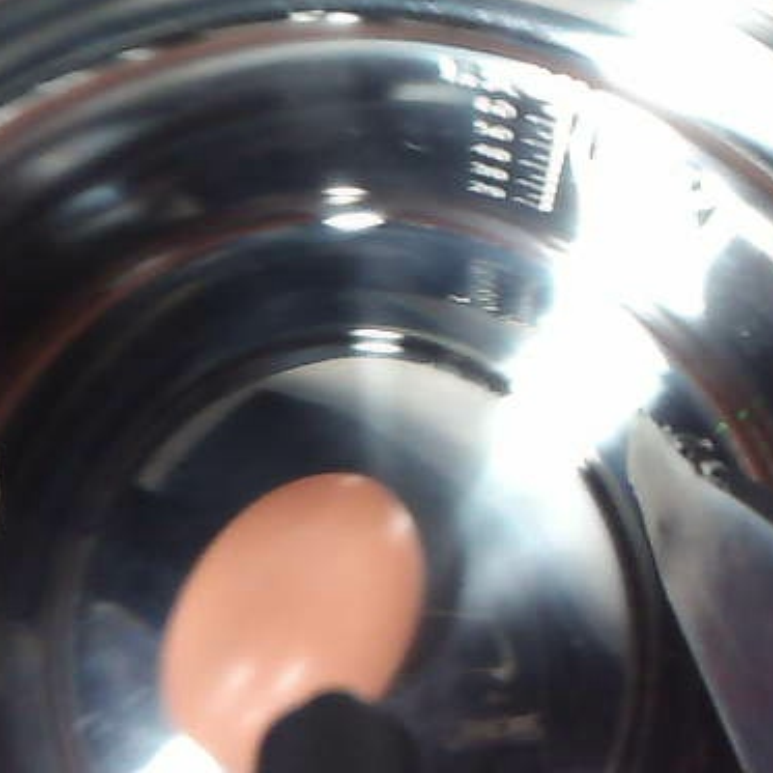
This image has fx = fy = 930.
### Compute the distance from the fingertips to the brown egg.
49 mm

